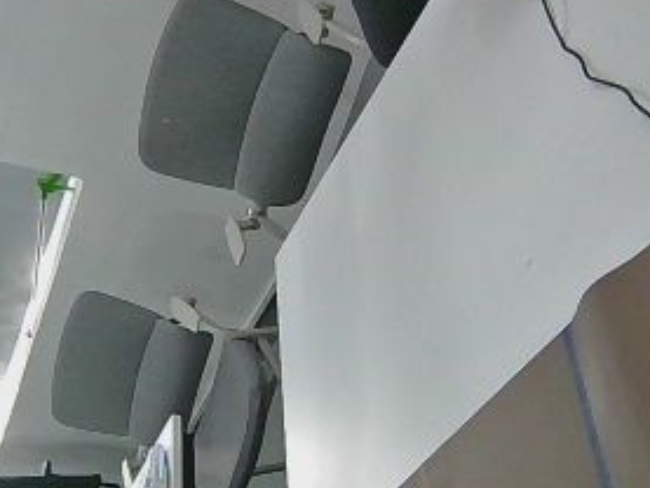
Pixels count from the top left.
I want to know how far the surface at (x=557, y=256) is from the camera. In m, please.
about 1.05 metres

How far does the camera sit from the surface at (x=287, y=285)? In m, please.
about 1.75 metres

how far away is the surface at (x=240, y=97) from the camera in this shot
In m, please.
about 2.55 metres

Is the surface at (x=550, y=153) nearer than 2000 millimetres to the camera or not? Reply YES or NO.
YES

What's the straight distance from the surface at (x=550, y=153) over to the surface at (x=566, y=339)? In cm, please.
about 32 centimetres

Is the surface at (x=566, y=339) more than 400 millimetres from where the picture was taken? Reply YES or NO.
YES

